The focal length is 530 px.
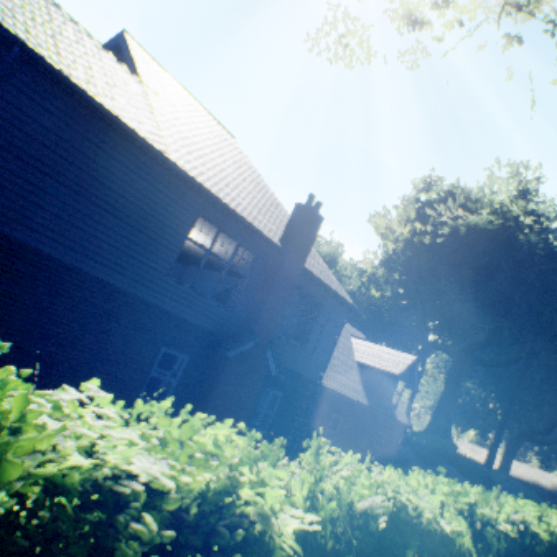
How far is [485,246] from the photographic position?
45.1m

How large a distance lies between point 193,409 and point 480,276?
38.0 metres

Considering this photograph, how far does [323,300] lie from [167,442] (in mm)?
17588

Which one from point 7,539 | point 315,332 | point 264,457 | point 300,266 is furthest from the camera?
point 315,332

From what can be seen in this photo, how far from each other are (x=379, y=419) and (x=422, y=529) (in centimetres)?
2102

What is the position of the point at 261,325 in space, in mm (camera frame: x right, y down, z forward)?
(-440, 1573, 17293)

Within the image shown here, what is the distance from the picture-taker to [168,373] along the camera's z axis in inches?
632

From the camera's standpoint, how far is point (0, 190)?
38.5 ft

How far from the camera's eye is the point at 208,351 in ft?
54.7

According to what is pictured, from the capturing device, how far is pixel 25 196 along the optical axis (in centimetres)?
1210

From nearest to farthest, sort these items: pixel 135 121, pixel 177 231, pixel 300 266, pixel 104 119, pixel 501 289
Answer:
pixel 104 119, pixel 135 121, pixel 177 231, pixel 300 266, pixel 501 289

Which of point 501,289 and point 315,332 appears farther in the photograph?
point 501,289

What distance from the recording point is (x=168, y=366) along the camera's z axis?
16012 millimetres

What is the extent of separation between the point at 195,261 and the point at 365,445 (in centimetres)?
1227

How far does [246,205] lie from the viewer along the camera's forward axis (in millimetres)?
17458

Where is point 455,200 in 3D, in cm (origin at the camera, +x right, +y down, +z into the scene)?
(1873, -810, 5343)

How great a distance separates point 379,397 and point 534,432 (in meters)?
46.1

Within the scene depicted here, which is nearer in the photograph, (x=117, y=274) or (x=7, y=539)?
(x=7, y=539)

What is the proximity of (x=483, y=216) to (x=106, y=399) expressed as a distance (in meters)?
44.9

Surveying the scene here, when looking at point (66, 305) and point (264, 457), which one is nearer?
point (264, 457)

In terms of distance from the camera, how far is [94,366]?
14.0 m

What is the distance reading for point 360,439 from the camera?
2504 centimetres

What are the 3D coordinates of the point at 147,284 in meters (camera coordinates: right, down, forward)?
(-3.31, 0.21, 14.63)
